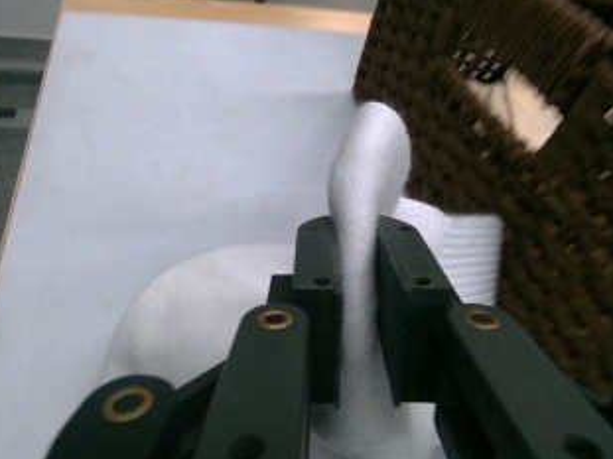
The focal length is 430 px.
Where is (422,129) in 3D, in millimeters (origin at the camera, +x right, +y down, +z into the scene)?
(65, -57, 240)

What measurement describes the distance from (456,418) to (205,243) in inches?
6.23

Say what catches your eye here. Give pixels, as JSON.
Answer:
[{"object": "white sock", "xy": [365, 178]}]

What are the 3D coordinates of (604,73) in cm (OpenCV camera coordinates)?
(9.9, -5.2, 14.0)

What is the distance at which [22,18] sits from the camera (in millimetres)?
1242

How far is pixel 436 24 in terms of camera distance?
223 mm

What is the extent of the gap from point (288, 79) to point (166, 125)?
10.7cm

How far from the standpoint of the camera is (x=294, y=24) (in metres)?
0.41

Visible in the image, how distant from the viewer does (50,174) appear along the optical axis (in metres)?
0.22

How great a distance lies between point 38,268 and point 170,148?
0.10m

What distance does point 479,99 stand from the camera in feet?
0.66

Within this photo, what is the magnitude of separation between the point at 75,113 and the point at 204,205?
4.18 inches

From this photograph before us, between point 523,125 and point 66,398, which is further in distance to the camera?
point 523,125

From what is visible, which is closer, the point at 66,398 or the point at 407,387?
the point at 407,387

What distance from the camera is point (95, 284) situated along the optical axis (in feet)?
0.61

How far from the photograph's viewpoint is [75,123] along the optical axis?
0.25m

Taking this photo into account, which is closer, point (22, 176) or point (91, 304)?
point (91, 304)

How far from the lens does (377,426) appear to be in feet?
0.30
